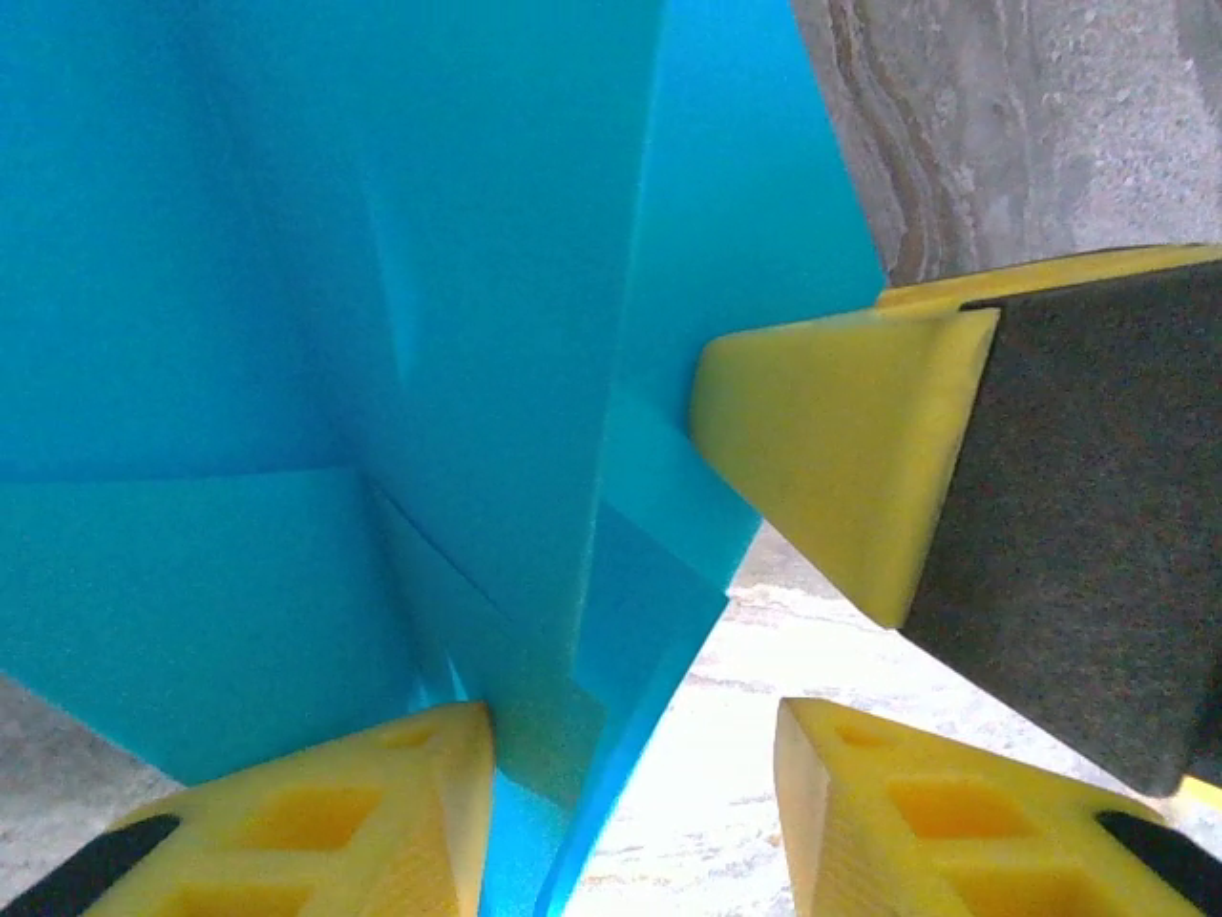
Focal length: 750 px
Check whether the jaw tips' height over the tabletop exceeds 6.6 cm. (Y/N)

N

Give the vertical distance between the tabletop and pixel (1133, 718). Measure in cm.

Around 7.1 cm

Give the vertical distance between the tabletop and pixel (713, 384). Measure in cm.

Around 1.6 cm

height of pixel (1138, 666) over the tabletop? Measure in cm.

Around 7.1 cm

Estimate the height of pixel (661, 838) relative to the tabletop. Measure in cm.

Around 0.0 cm

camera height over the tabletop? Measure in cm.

Around 9.6 cm

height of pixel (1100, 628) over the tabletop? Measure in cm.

Around 6.7 cm

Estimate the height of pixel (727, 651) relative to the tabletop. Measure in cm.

Around 0.0 cm

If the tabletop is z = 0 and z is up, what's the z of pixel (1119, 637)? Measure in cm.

Around 6.9 cm

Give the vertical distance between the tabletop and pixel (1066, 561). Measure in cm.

Around 6.3 cm

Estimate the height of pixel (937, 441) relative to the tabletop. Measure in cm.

Around 5.1 cm

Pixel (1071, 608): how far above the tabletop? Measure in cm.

Around 6.5 cm

